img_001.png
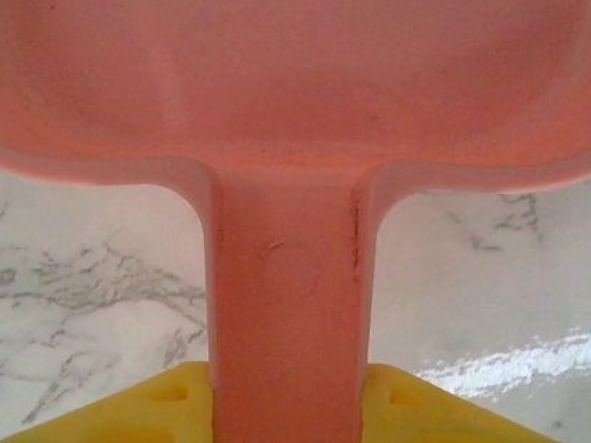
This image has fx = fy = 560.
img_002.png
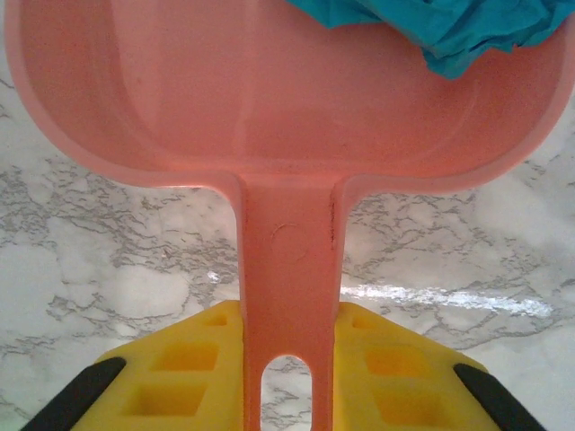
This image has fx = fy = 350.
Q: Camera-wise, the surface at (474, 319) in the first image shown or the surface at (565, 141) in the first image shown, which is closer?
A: That would be the surface at (565, 141) in the first image shown.
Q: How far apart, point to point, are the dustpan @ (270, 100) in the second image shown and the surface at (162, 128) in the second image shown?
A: It comes to 0.037 m.
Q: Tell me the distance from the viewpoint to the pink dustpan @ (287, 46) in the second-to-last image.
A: 0.118 m or so.
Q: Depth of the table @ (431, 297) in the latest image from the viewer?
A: Somewhere near 0.133 m.
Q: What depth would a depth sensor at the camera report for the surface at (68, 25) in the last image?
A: 0.099 m or so.
